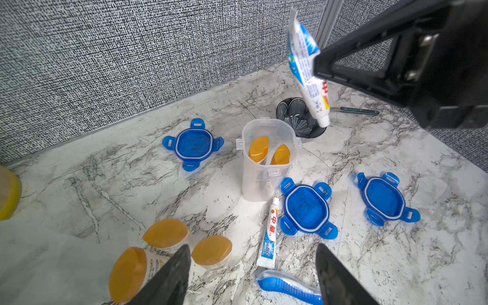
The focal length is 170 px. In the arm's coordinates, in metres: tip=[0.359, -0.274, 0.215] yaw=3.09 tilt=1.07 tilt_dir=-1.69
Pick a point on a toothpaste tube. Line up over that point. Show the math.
Toothpaste tube: pixel (267, 257)
Spot straight below the gripper: (235, 269)
Error right in the image ≈ 0.048 m
Error up in the image ≈ 0.015 m
Image right, in the arm's axes = (cos(yaw), sin(yaw)) = (cos(3.09), sin(3.09)) = (-0.999, 0.052)
Image up, in the arm's axes = (-sin(yaw), cos(yaw)) = (-0.052, -0.999)
Move = error right * image right + error up * image up = 0.048 * (-0.999, 0.052) + 0.015 * (-0.052, -0.999) = (-0.049, -0.012) m
New position = tip + move = (0.359, -0.274) + (-0.049, -0.012) = (0.310, -0.286) m
Distance to move = sqrt((-0.049)^2 + (-0.012)^2) = 0.050 m
Lined up before moving (within 0.02 m)? 0.050 >= 0.02, so no
